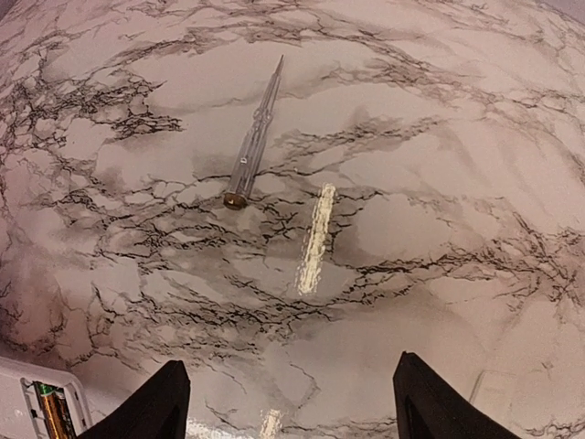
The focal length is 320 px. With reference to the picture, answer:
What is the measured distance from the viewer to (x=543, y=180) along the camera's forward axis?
19.2 centimetres

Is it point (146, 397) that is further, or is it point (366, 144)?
point (366, 144)

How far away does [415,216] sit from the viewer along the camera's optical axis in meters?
0.19

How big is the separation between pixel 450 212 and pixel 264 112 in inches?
5.86

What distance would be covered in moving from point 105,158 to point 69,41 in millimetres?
214

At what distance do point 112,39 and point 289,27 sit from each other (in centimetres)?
19.3

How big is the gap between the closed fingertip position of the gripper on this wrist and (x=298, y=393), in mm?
91

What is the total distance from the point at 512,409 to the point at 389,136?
0.21 meters

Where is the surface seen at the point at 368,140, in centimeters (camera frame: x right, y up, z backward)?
(5.8, 5.3, -21.0)

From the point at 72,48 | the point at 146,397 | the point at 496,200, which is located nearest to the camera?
the point at 146,397

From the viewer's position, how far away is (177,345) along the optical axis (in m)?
0.18

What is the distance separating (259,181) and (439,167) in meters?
0.13

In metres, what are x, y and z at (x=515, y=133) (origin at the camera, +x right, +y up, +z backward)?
(0.190, 0.069, -0.205)

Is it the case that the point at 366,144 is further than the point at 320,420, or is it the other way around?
the point at 366,144

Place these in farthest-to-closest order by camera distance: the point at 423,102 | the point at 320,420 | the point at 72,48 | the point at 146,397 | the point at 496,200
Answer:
1. the point at 72,48
2. the point at 423,102
3. the point at 496,200
4. the point at 320,420
5. the point at 146,397

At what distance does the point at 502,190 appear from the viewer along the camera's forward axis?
193 mm

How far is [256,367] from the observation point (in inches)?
6.84

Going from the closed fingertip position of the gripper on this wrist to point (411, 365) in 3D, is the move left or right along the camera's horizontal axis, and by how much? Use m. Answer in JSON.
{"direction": "right", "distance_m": 0.036}

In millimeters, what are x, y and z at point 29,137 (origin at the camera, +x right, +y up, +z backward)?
(-262, 81, -242)

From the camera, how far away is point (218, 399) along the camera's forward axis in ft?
0.56

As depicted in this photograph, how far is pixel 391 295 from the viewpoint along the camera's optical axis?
0.591ft

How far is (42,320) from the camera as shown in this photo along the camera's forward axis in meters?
0.19

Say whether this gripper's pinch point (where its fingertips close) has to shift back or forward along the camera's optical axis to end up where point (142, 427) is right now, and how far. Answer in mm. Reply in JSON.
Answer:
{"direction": "back", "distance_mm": 35}

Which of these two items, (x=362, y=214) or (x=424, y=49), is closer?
(x=362, y=214)

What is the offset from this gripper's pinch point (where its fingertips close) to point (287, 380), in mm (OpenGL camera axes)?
(-1, -45, -76)

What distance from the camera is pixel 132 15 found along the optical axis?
0.28m

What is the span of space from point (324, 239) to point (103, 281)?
156mm
